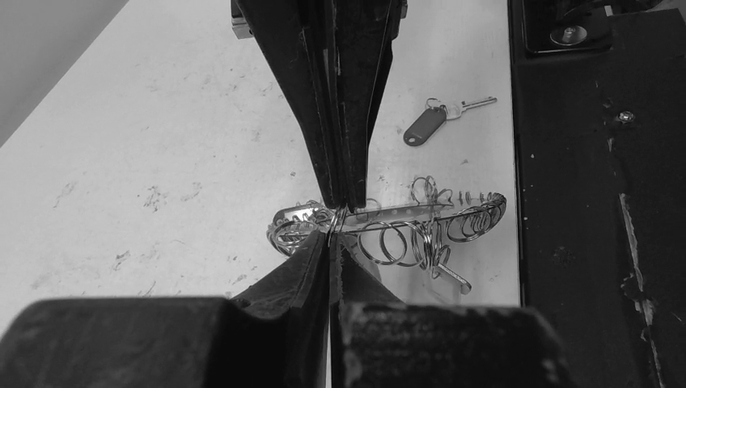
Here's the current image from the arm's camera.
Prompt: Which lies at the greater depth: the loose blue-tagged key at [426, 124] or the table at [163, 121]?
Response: table

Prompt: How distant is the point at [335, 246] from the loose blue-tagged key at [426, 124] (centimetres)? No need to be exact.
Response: 23

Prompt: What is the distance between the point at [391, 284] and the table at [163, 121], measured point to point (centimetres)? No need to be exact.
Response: 36

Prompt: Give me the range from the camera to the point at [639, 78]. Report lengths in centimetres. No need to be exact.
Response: 29

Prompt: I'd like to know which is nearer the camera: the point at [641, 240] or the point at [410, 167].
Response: point at [641, 240]

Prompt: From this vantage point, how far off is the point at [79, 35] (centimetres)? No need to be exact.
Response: 66

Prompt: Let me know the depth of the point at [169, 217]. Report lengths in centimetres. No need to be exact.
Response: 35

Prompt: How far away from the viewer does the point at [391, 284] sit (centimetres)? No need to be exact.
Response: 25

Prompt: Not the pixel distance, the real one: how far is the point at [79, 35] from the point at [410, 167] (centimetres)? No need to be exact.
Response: 72

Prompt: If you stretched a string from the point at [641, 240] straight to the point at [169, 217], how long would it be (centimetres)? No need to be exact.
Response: 39

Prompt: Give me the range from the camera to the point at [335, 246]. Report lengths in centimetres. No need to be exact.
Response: 12

